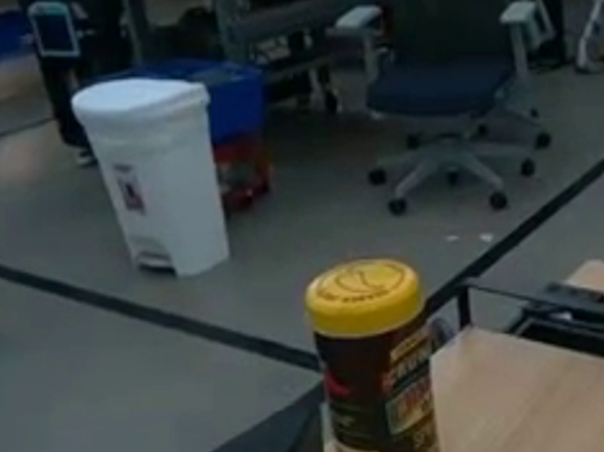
how far is it the surface at [266, 37] to the surface at [422, 142]
0.85 m
how far is it the surface at [517, 19] to the surface at [101, 26]
1.81 m
how far is it the surface at [80, 401] to the surface at [597, 6]
3.89 m
Find the depth of the surface at [101, 26].
3.86 m
